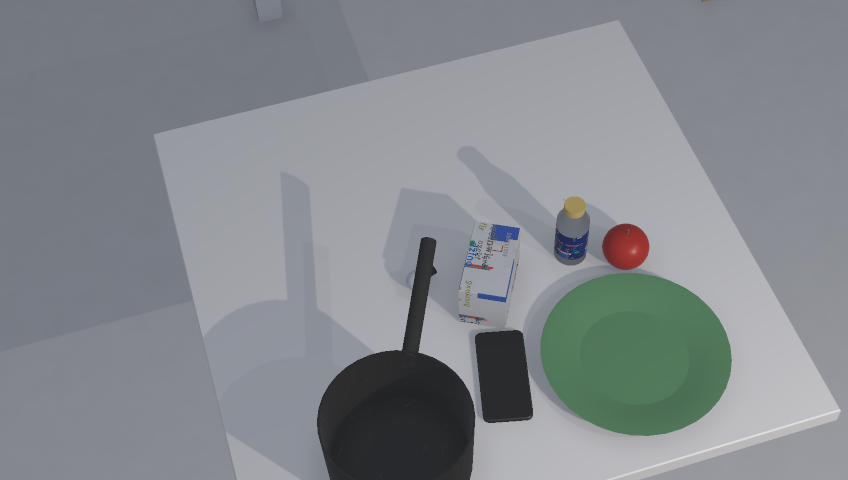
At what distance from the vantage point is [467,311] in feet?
5.955

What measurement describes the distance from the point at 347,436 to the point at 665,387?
43.9 centimetres

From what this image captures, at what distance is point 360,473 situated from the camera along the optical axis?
170.1 cm

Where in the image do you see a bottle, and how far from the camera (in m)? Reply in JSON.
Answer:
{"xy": [572, 232], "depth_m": 1.828}

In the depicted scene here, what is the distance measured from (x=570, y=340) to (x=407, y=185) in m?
0.372

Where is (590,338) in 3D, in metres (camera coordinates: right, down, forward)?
(0.234, 0.139, 1.813)

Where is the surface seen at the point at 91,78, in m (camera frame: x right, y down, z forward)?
(-0.852, -0.414, 3.302)

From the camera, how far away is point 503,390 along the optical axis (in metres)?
1.763

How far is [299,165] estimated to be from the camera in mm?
2022

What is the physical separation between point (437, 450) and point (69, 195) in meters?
1.656

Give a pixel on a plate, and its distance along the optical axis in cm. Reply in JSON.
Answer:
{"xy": [636, 354], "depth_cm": 179.5}

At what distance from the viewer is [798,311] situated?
2.818 metres

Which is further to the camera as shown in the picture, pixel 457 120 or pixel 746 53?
pixel 746 53

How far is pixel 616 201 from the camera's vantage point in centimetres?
196.0

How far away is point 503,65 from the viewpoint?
213.6 cm

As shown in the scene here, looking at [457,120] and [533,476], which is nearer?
[533,476]

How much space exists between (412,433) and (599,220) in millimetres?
453

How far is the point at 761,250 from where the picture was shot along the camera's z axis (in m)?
2.917

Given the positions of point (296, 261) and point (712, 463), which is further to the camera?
point (712, 463)
